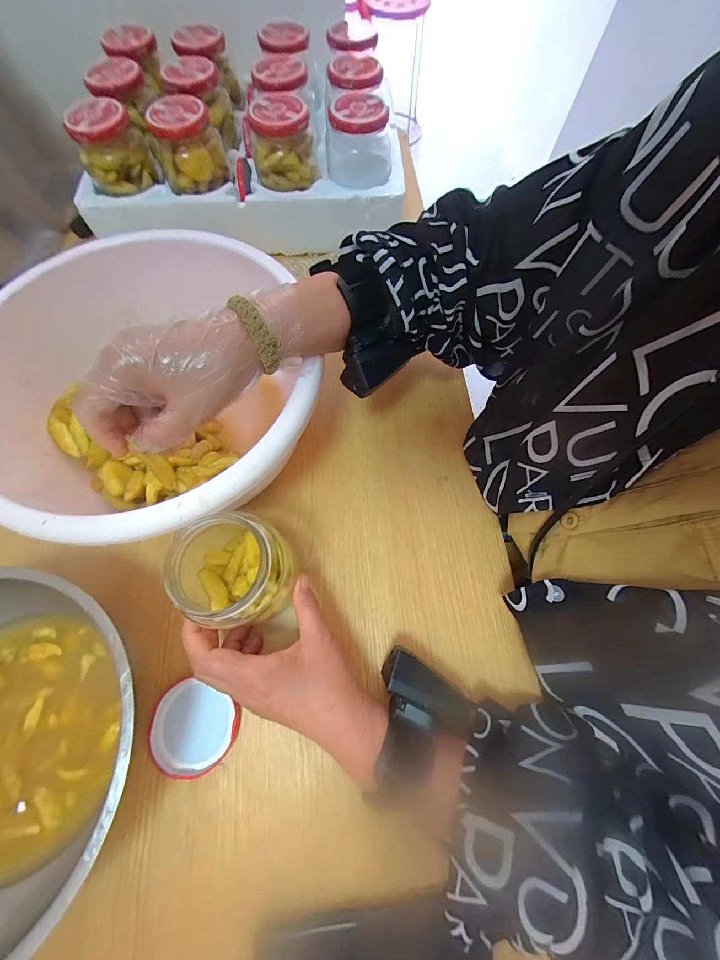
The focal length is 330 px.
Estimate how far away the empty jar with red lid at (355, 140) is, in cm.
41.0
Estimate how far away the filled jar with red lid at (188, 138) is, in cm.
40.4
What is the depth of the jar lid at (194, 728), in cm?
28.1
